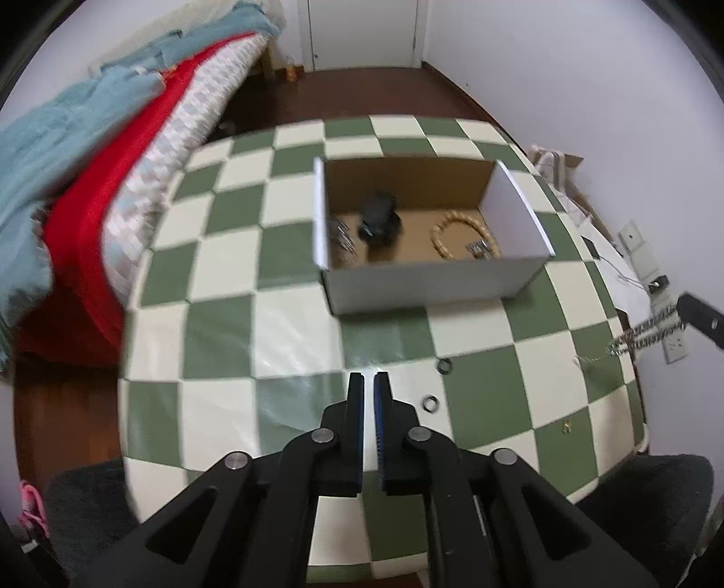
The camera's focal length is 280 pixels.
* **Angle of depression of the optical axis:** 63°
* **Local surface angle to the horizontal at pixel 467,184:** 86°
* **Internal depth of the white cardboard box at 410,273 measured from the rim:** 7.1 cm
